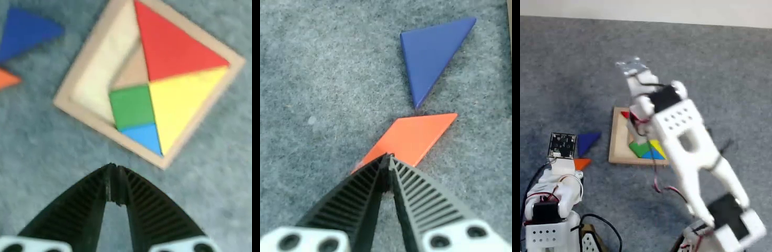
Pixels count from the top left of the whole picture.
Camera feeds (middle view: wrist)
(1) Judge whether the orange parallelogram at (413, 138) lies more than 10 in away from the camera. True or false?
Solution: False.
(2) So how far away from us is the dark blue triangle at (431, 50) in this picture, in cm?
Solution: About 13.8 cm.
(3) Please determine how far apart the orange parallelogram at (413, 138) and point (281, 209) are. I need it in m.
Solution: About 0.090 m.
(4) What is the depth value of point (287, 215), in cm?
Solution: About 14.5 cm.
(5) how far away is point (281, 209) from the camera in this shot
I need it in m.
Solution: About 0.146 m.
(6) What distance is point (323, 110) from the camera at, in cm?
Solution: About 15.2 cm.
